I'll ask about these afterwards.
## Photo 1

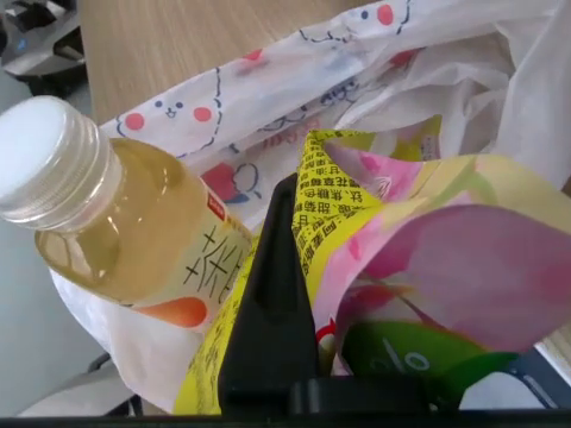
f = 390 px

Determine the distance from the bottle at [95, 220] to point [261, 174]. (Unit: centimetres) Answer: About 19.2 cm.
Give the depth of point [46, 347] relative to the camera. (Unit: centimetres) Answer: About 114.2 cm.
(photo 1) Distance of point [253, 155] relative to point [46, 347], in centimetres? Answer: About 117.2 cm.
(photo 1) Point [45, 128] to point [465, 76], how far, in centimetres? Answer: About 26.2 cm.
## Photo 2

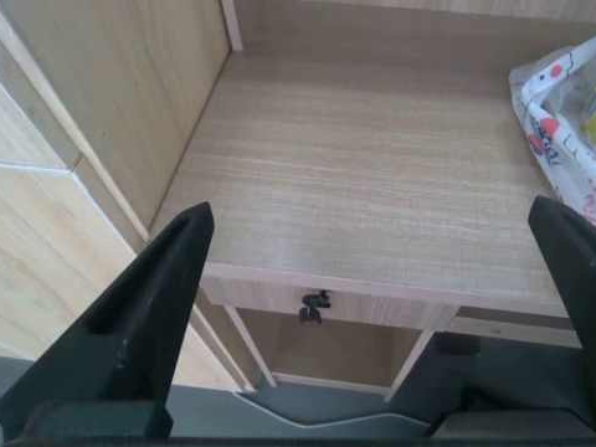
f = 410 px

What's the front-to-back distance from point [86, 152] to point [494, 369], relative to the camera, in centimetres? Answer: About 66.4 cm.
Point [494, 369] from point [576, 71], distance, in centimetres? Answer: About 75.5 cm.
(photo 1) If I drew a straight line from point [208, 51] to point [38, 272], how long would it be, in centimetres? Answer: About 120.7 cm.
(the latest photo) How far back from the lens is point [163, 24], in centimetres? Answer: About 38.7 cm.
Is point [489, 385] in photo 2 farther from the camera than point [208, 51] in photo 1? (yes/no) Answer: Yes.
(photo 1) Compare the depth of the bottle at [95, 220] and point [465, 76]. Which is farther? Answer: Point [465, 76].
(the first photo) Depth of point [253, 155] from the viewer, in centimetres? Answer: About 30.8 cm.
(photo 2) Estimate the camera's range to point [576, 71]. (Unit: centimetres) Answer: About 47.7 cm.
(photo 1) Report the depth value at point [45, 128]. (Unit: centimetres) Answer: About 11.3 cm.
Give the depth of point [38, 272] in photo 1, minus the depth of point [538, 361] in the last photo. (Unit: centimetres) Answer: 29.5 cm.
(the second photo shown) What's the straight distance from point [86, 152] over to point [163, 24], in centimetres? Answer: About 15.4 cm.
